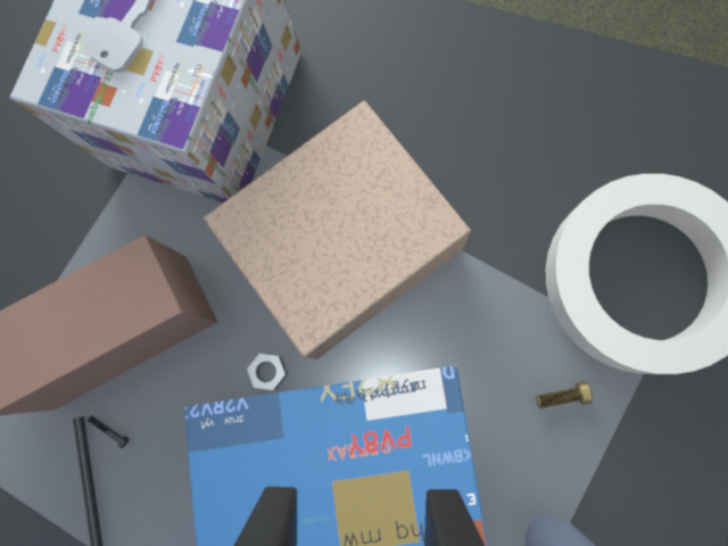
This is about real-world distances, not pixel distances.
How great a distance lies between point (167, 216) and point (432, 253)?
17.2 cm

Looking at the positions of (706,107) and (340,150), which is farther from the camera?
(706,107)

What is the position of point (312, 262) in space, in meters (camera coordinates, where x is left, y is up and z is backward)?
(0.027, 0.006, -0.300)

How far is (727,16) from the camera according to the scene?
4.307ft

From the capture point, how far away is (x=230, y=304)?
350 mm

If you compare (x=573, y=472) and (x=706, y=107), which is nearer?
(x=573, y=472)

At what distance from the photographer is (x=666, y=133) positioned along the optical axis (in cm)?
34.9

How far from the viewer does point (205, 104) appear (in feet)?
0.890

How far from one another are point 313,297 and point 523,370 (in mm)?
130

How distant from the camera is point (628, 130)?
35.1 centimetres

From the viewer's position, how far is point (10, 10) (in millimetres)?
396

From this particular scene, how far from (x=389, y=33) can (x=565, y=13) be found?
1164mm

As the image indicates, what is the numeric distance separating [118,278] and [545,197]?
0.805 ft

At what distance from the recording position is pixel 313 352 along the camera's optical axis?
30.0 cm

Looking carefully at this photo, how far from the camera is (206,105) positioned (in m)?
0.273

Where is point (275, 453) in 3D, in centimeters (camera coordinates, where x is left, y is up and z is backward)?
(4.5, -9.2, -29.6)

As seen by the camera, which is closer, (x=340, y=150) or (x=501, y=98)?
(x=340, y=150)
